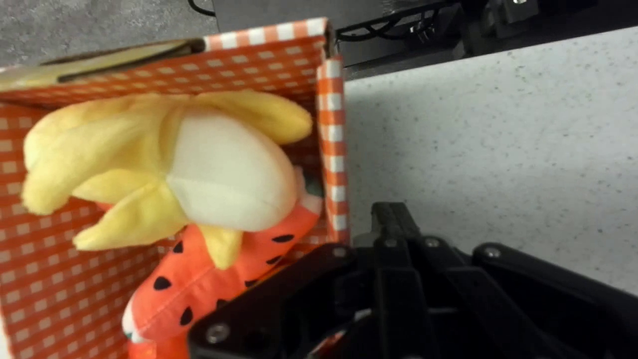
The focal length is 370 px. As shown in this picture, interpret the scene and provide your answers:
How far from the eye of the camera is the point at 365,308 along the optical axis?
0.128m

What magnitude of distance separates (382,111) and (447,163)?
0.160 ft

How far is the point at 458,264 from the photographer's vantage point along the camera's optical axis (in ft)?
0.367

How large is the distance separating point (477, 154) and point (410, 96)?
0.167ft

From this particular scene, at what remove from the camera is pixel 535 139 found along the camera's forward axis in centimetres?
20.2

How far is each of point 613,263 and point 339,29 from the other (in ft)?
0.756

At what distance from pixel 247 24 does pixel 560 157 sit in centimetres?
23.8

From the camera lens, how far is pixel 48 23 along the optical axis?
1.323 m

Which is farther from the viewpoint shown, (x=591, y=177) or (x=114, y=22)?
(x=114, y=22)

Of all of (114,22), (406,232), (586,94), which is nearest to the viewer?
(406,232)

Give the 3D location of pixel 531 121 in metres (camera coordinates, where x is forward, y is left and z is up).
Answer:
(0.201, -0.116, 0.033)

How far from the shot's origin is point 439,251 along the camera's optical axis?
0.123 m

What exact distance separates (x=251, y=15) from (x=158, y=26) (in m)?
1.121

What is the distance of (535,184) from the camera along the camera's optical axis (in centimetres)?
20.7

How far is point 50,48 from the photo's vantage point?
134.0cm

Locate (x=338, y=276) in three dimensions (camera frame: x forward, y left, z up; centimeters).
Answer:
(11.5, -0.5, -3.0)

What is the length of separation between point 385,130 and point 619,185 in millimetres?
128

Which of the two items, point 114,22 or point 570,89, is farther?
point 114,22

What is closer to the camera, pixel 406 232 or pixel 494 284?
pixel 494 284

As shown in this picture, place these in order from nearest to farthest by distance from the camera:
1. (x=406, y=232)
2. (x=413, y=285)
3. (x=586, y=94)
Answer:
(x=413, y=285)
(x=406, y=232)
(x=586, y=94)

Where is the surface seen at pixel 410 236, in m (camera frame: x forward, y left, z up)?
(0.136, -0.033, -0.020)

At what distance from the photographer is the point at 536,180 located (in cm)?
20.6

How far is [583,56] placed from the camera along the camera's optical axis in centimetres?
19.0
